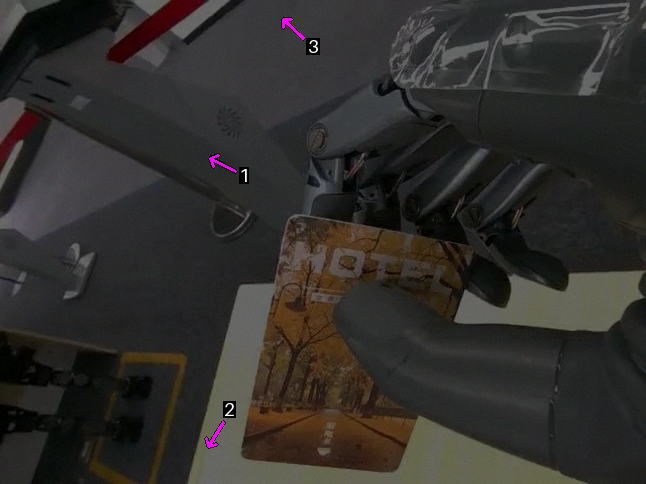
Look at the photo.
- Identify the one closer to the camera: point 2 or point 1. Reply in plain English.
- It's point 2.
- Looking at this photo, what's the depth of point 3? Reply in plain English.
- It's about 2.54 m away.
